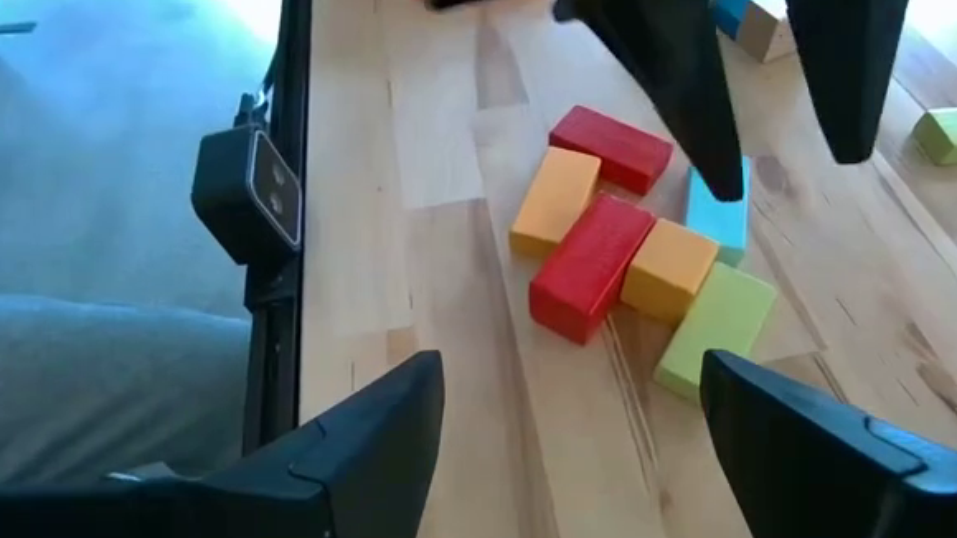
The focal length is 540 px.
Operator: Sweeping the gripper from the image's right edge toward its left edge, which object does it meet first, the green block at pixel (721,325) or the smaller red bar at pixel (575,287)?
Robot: The green block.
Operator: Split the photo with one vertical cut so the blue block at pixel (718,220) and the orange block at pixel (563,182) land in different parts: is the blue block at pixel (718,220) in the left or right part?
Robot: Right.
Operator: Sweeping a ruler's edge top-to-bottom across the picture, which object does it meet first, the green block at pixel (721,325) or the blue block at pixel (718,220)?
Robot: The blue block.
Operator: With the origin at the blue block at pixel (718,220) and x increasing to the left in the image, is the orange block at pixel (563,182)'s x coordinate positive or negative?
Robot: Positive.
